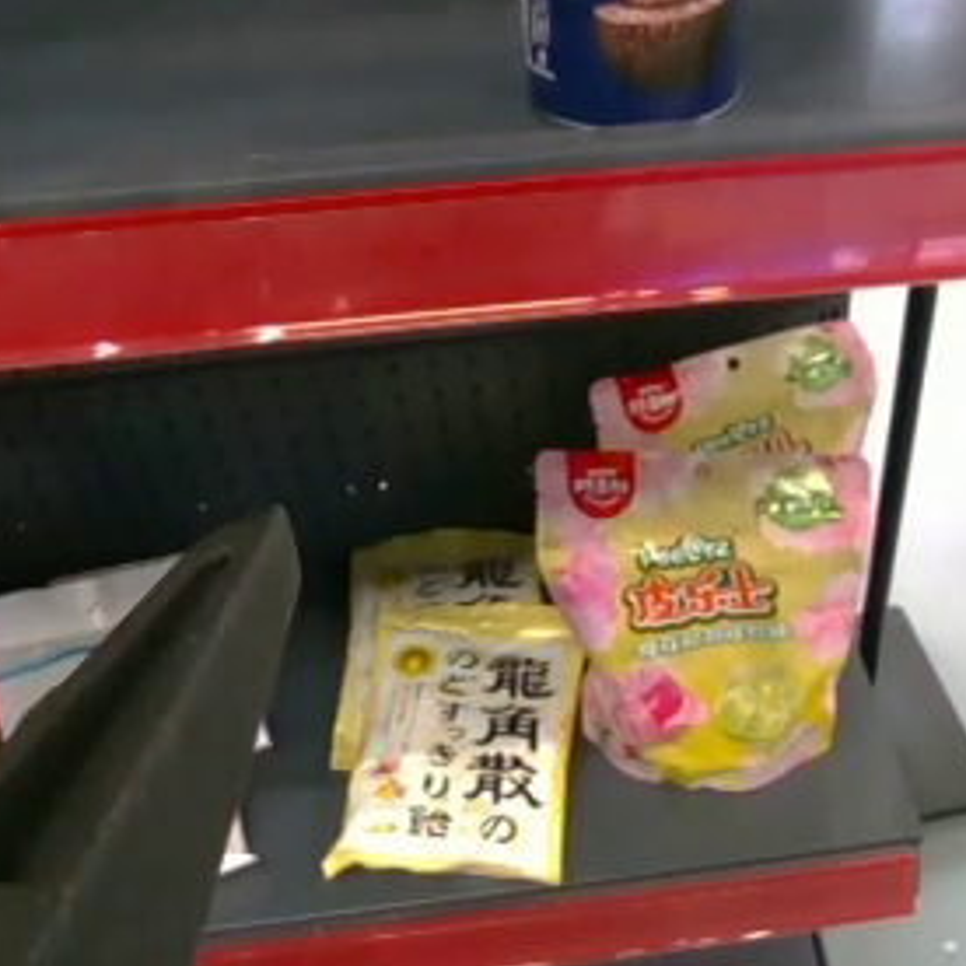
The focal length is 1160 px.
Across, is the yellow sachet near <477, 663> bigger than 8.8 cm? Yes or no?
Yes.
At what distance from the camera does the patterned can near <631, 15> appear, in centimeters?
32.2 cm.
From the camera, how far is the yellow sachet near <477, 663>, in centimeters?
72.8 cm.
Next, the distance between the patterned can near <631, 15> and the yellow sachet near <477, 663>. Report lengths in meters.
0.466 m.
